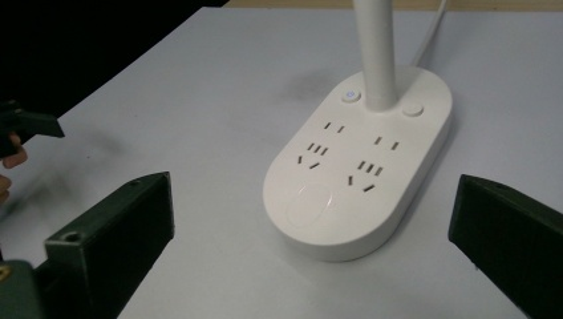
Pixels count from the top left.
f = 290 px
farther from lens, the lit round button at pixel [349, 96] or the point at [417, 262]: The lit round button at pixel [349, 96]
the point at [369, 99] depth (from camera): 22 centimetres
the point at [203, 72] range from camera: 43 centimetres
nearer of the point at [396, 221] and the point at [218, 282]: The point at [396, 221]
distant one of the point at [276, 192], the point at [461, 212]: The point at [276, 192]
